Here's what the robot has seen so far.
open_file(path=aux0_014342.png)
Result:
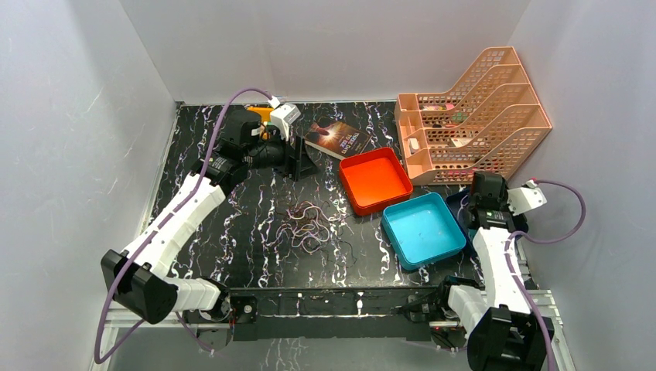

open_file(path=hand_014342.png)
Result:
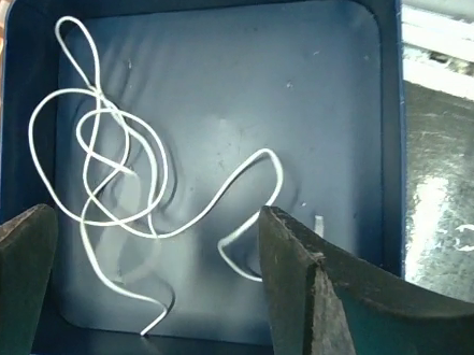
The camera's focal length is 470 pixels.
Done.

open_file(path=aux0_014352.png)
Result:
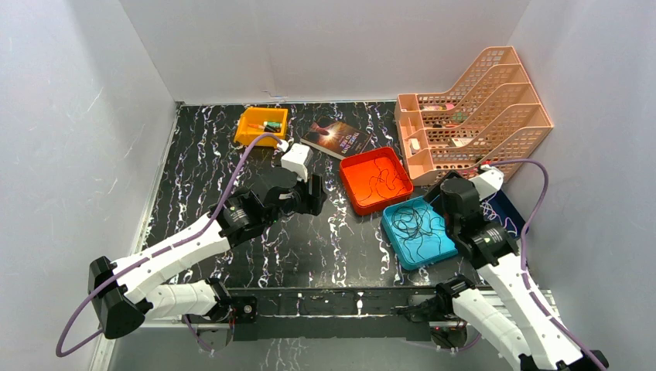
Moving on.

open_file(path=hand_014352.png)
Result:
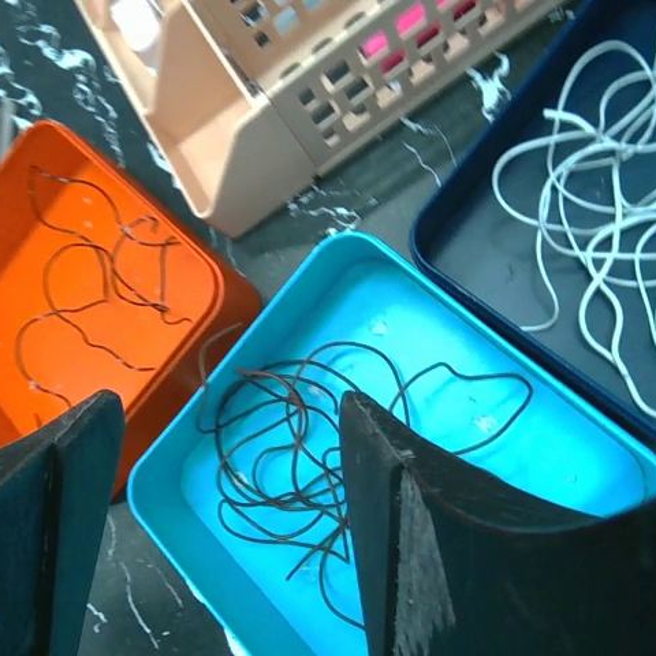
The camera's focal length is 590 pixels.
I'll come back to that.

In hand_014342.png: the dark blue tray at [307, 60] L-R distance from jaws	3.1 inches to the right
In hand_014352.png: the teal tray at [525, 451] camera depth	11.4 inches
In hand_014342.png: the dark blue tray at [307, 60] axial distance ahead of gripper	4.6 inches
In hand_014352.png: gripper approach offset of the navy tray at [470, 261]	5.7 inches
